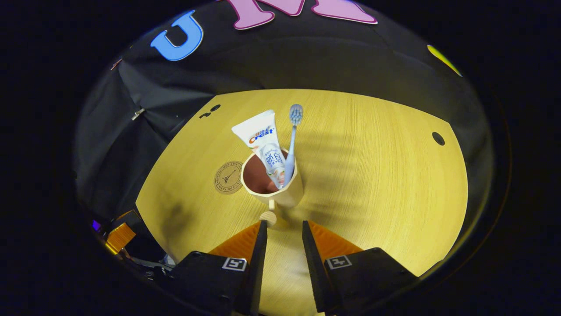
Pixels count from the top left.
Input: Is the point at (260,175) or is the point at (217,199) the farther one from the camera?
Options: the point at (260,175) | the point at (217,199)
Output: the point at (217,199)
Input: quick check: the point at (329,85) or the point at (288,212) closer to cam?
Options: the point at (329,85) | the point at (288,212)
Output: the point at (288,212)
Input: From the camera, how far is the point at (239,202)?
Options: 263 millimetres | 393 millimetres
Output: 263 millimetres
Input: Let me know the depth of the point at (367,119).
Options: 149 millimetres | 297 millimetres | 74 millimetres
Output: 297 millimetres
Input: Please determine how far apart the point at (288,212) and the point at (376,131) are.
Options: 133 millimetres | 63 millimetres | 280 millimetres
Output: 280 millimetres
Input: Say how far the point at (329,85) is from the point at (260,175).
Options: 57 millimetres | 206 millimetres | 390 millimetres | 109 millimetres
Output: 390 millimetres
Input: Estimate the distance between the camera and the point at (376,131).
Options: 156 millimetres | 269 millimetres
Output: 269 millimetres
